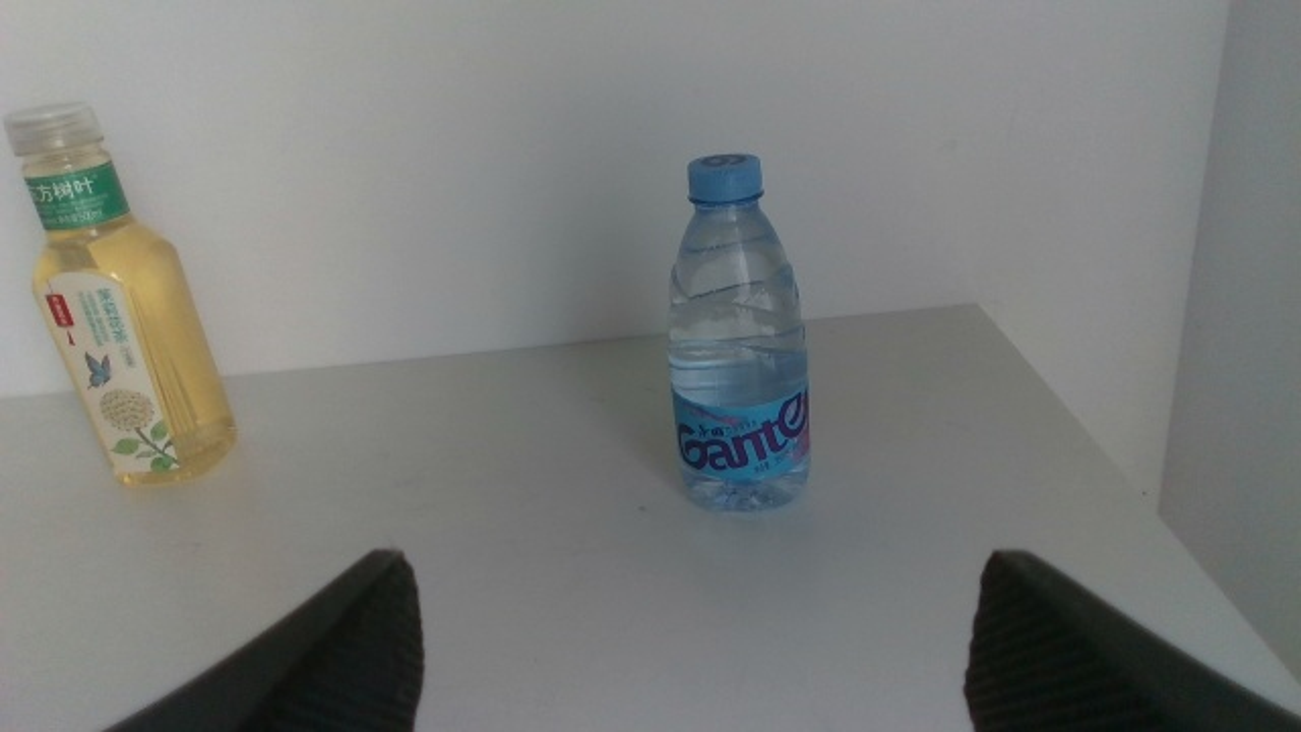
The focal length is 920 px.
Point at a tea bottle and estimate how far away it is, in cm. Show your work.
Pixel: (122, 306)
Opposite edges: (38, 108), (186, 478)
Apparent size = sqrt((186 - 38)^2 + (478 - 108)^2) = 399 px
Actual size ≈ 20.7 cm
Distance = focal length * actual size / apparent size = 920 * 20.7 / 399 = 47.7 cm
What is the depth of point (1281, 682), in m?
0.316
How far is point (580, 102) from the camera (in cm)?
57.4
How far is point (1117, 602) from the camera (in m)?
0.360
